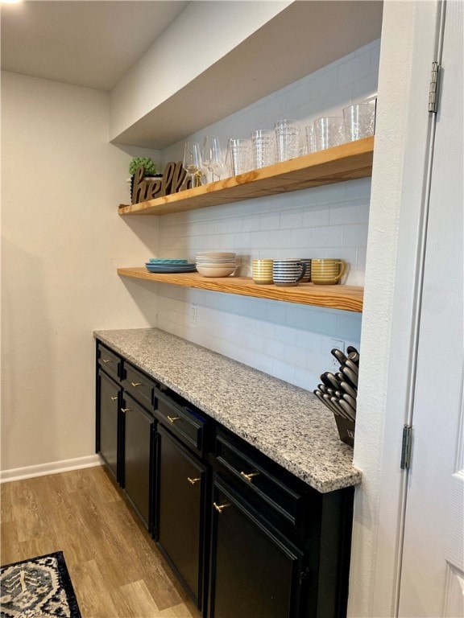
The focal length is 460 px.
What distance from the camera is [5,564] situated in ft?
7.40

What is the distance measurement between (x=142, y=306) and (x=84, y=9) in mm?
1973

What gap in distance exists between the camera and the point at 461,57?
95cm

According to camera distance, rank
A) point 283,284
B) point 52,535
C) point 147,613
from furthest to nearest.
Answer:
point 52,535 > point 147,613 > point 283,284

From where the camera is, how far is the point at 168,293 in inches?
133

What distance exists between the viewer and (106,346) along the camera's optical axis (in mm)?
3092

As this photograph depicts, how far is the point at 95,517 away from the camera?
8.80 feet

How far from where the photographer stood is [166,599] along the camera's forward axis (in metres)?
2.05

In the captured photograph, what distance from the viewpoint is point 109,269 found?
336cm

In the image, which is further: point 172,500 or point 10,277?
point 10,277

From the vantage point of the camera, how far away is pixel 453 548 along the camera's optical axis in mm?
987

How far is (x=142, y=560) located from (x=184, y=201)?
189 cm

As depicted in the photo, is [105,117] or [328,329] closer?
[328,329]

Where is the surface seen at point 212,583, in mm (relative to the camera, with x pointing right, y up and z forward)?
(-75, -1040, 1721)

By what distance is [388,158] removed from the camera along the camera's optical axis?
3.67ft

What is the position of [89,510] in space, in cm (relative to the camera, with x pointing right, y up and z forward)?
(-87, -122, 276)

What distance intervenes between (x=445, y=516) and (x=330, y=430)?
1.75ft

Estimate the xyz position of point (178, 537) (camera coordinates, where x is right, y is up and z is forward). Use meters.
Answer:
(-0.24, -1.01, 2.01)

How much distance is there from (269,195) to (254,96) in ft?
1.59

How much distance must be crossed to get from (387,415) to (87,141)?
2.87 metres

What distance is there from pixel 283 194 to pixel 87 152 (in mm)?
1776

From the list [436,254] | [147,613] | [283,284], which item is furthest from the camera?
[147,613]
